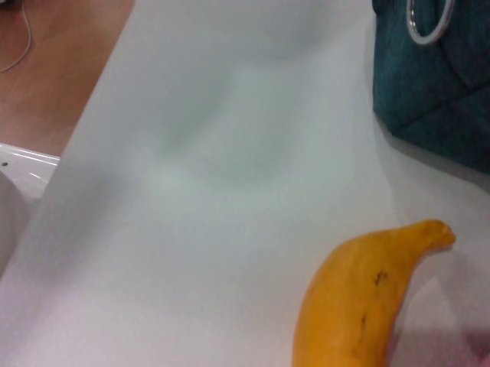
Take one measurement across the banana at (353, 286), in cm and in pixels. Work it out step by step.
Physical size ~ 4.0 cm
Opposite edges: (319, 268), (398, 310)
Size in pixels = sqrt((398 - 319)**2 + (310 - 268)**2) = 89 px
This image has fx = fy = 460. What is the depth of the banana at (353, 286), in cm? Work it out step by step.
Distance from the camera = focal length * physical size / size in pixels = 460 * 4.0 / 89 = 20.7 cm
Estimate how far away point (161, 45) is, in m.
0.307
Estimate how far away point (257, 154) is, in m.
0.273
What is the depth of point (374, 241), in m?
0.219
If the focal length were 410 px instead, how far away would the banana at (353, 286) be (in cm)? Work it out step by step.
Distance from the camera = focal length * physical size / size in pixels = 410 * 4.0 / 89 = 18.4 cm
